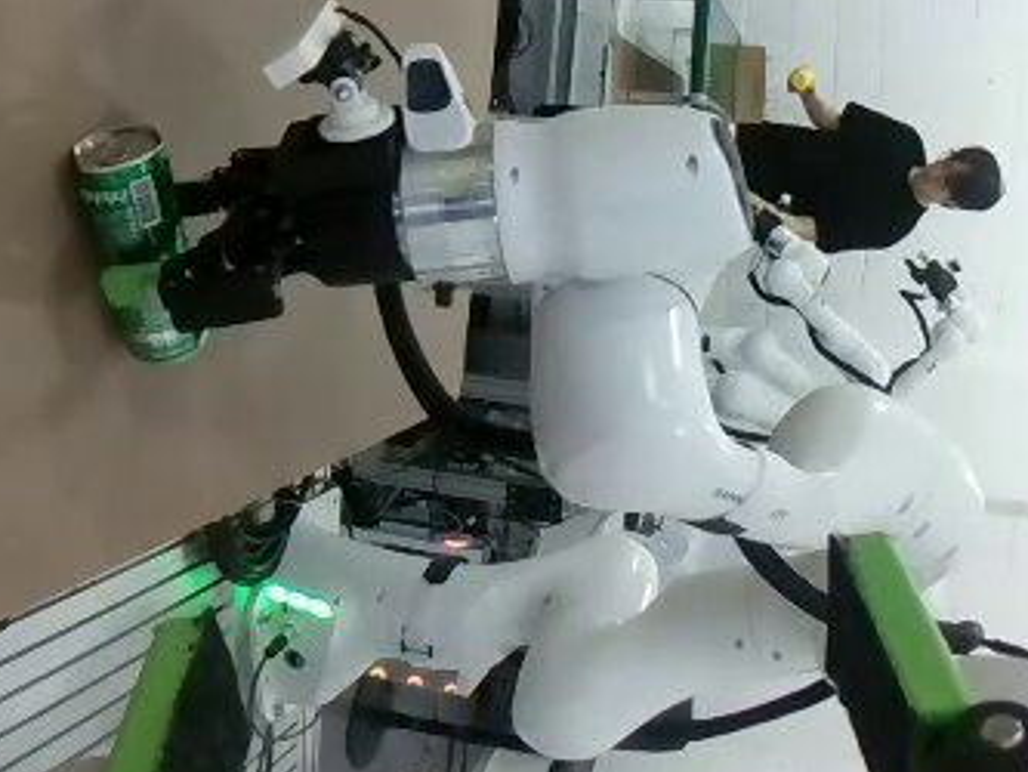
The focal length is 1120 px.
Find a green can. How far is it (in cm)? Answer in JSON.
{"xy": [128, 186], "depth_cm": 57.6}
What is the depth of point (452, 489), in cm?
310.4
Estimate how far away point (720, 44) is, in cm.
298.6
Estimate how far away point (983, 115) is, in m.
4.31
